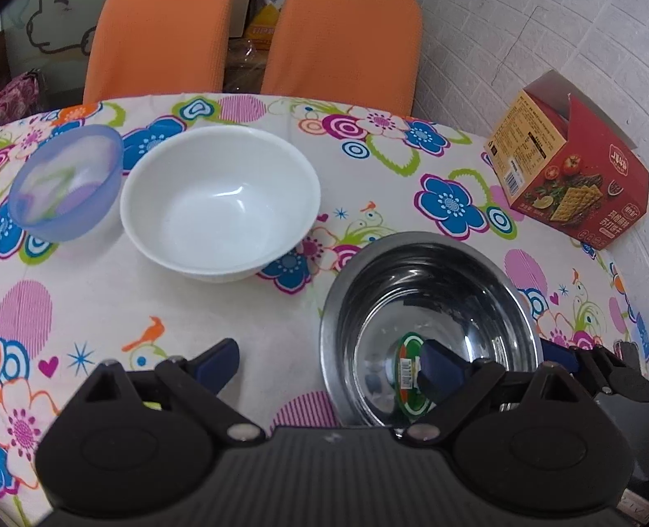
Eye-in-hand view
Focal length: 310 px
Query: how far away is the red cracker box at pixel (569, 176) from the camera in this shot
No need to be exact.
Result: 0.24 m.
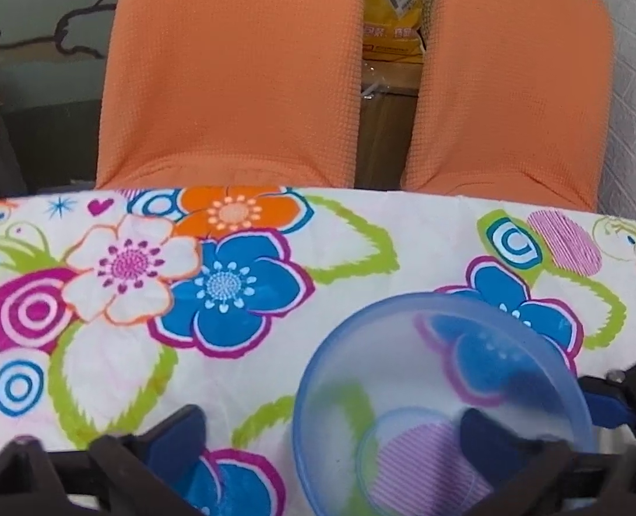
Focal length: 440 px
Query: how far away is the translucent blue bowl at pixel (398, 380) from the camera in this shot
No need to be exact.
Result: 0.15 m.
